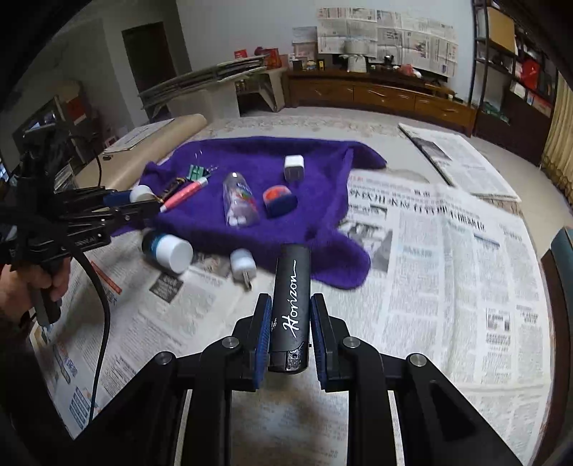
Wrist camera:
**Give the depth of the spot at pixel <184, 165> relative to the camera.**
roughly 37.0 cm

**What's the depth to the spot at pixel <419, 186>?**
roughly 27.6 cm

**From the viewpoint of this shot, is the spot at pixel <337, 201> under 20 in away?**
yes

